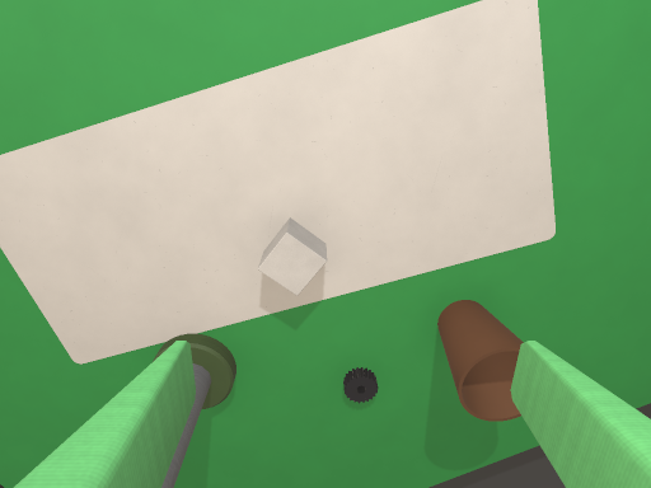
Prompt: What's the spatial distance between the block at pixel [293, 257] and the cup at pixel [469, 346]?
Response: approx 0.173 m

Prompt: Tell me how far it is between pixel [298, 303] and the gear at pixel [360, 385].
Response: Somewhere around 0.120 m.

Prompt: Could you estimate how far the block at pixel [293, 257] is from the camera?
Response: It's roughly 0.345 m from the lens.

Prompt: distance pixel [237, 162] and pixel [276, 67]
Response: That's roughly 0.089 m.

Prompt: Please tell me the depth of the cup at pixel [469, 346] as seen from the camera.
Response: Looks like 0.340 m.

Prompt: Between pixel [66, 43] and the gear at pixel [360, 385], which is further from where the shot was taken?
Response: It's the gear at pixel [360, 385].

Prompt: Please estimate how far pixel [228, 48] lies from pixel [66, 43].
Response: That's roughly 0.133 m.

